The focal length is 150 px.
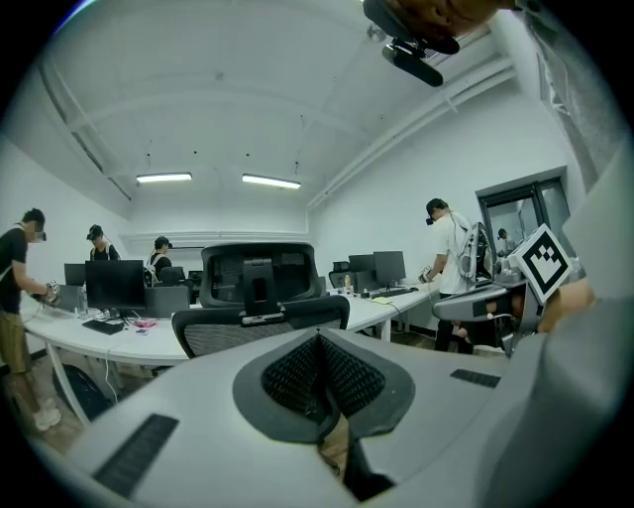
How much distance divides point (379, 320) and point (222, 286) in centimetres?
97.3

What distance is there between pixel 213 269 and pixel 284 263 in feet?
0.615

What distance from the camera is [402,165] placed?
6.675ft

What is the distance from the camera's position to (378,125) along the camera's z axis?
2054mm

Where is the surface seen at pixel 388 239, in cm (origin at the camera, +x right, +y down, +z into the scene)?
(121.7, -25.5, 236.6)

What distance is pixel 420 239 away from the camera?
1880 mm

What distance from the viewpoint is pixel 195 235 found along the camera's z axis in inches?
124.80

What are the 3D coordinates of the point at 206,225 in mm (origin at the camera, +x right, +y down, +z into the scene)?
(-2826, -749, 3315)

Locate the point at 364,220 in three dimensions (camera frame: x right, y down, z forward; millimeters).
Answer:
(942, -674, 2847)

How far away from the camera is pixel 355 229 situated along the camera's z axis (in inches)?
120.55

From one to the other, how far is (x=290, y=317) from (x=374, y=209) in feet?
8.905

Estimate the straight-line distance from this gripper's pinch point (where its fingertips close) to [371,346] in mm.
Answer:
42

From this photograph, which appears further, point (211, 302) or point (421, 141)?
point (421, 141)

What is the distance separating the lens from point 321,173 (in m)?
3.561

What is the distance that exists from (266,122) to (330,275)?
280.4cm

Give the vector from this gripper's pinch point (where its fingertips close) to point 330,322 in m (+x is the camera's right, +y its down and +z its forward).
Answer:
(0.034, 0.152, 0.316)

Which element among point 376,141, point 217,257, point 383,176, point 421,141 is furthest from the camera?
point 383,176

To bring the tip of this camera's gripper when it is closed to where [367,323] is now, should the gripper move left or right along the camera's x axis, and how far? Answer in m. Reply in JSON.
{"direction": "right", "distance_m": 0.312}

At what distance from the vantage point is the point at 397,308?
1.010 m

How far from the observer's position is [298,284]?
40.3 cm

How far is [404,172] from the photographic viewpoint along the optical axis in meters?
2.020

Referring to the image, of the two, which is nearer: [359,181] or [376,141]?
[376,141]

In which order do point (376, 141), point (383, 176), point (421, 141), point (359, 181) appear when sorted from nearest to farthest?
point (421, 141) → point (376, 141) → point (383, 176) → point (359, 181)

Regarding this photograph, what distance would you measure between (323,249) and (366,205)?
5.734ft

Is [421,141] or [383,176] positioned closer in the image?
[421,141]

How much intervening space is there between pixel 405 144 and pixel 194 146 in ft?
12.716

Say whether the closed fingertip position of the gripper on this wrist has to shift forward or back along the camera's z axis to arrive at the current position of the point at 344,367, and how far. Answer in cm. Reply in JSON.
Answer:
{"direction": "back", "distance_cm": 3.5}
